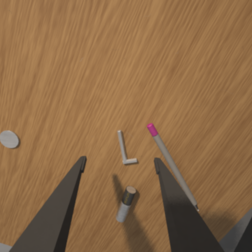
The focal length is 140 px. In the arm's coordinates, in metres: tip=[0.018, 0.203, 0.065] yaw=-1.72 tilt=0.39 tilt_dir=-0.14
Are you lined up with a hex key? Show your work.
Hex key: at (123, 149)
Going straight down, the gripper lands at: (120, 143)
Offset right in the image ~ 0.003 m
Offset up in the image ~ -0.008 m
Image right, in the arm's axes = (cos(yaw), sin(yaw)) = (cos(-1.72), sin(-1.72)) = (-0.149, -0.989)
Image up, in the arm's axes = (-sin(yaw), cos(yaw)) = (0.989, -0.149)
Move = offset right * image right + offset up * image up = 0.003 * (-0.149, -0.989) + (-0.008) * (0.989, -0.149) = (-0.008, -0.002) m
New position = tip + move = (0.018, 0.203) + (-0.008, -0.002) = (0.010, 0.201) m
Length of the move = sqrt((-0.008)**2 + (-0.002)**2) = 0.008 m
Lined up (within 0.02 m)? 0.008 < 0.02, so yes
